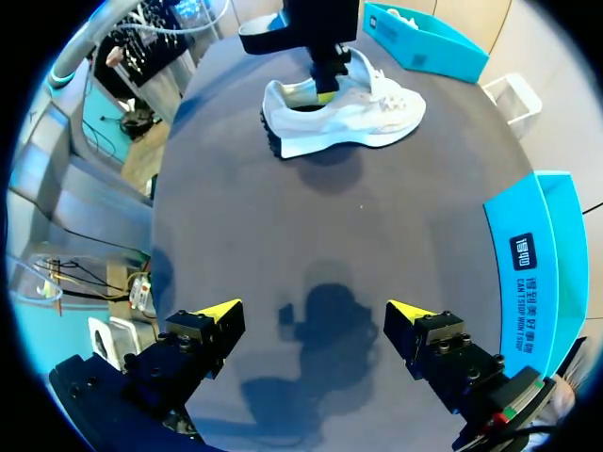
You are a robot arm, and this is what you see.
Can you tell how far the point at x=291, y=355 is from the camera? (Unit: centimeters)
24.4 centimeters
the camera and the point at x=435, y=277 less than 20 centimeters apart?
nope
Next: the point at x=334, y=74 or the point at x=399, y=89, which is closer to the camera?
the point at x=334, y=74
Measure the point at x=454, y=109 to the point at x=399, y=89, straight line. (Unit: centimeters)
21.6 centimeters
Give me the range from the camera to the point at x=244, y=193. (Unit: centimeters)
30.3 centimeters
how far away is the point at x=209, y=191 from the camera in this shot
(Unit: centimeters)
31.0 centimeters
